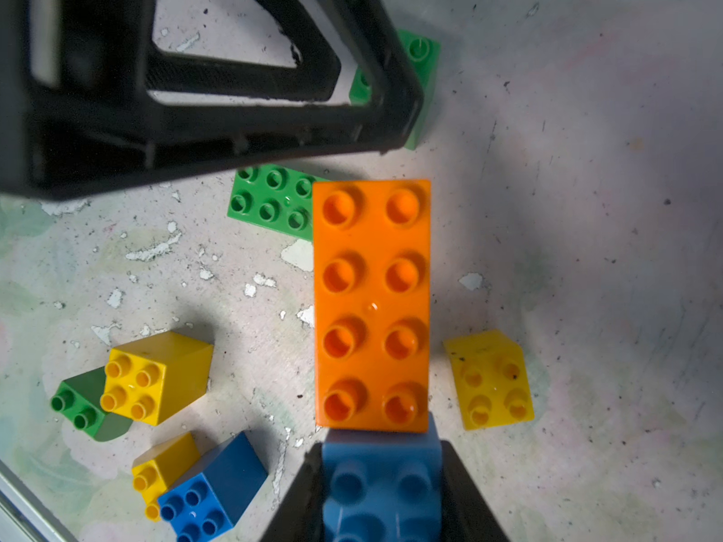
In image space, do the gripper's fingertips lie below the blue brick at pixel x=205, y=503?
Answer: no
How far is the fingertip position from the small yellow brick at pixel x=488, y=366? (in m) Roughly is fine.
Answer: 0.07
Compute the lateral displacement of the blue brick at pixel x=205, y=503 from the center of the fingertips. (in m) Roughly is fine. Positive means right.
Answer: -0.09
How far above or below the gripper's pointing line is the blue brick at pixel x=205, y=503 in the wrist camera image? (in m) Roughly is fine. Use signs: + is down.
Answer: 0.08
